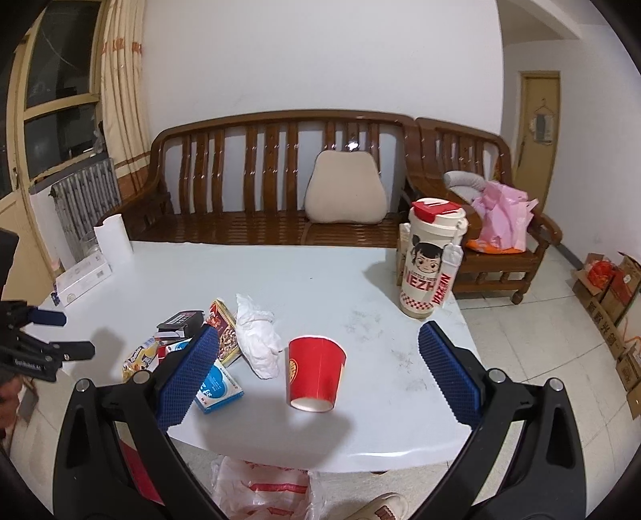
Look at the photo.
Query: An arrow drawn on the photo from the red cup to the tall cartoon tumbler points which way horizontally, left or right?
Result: right
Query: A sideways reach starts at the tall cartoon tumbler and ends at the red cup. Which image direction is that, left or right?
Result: left
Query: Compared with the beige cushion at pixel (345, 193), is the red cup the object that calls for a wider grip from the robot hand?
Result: no
